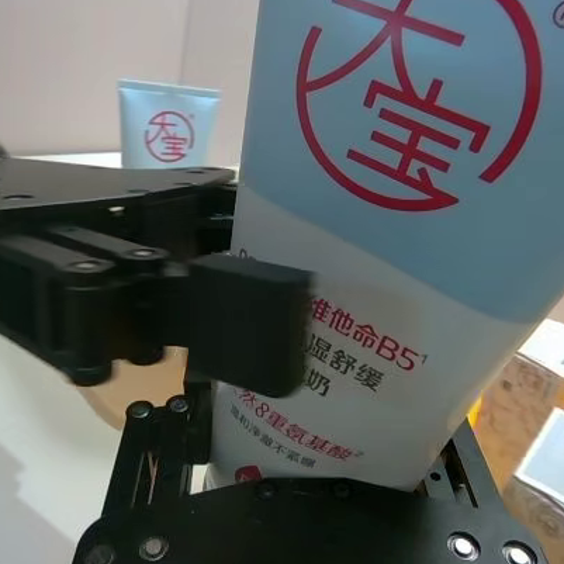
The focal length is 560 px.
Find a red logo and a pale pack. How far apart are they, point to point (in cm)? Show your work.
Red logo: pixel (394, 169), depth ~ 8.3 cm
Pale pack: pixel (476, 89), depth ~ 7.4 cm
Gap in the image plane ~ 1.3 cm
Depth gap = 8.3 - 7.4 = 0.9 cm
Straight-line distance = sqrt(gap in the image plane**2 + depth gap**2) = sqrt(1.3**2 + 0.9**2) = 1.6 cm
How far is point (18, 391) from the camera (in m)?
0.349
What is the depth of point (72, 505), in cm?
28.3
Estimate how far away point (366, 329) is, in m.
0.099
